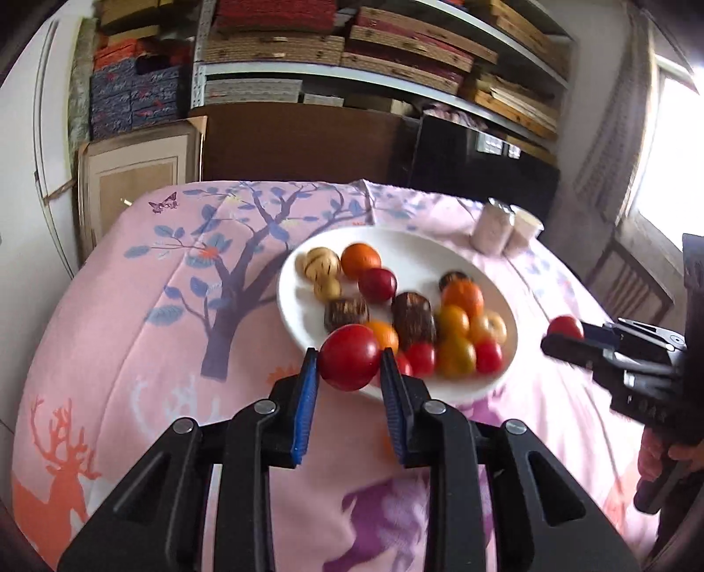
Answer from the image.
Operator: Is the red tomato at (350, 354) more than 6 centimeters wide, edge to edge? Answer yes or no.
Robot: no
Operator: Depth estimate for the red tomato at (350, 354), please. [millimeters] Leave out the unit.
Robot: 112
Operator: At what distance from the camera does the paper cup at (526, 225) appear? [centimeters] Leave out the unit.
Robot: 39.2
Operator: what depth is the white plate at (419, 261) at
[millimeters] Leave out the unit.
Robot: 347
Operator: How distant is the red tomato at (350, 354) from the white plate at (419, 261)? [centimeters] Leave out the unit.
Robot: 26.1
